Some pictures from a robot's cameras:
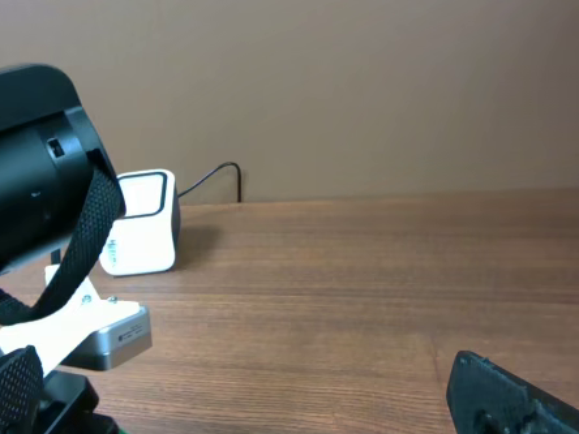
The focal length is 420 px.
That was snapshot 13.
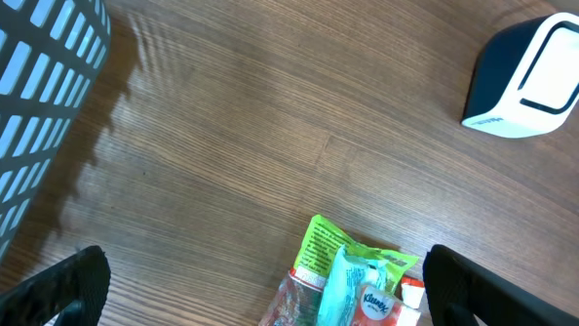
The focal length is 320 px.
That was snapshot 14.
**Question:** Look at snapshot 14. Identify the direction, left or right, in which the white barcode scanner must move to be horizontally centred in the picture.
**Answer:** Left.

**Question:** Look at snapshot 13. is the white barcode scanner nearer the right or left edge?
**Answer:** Left.

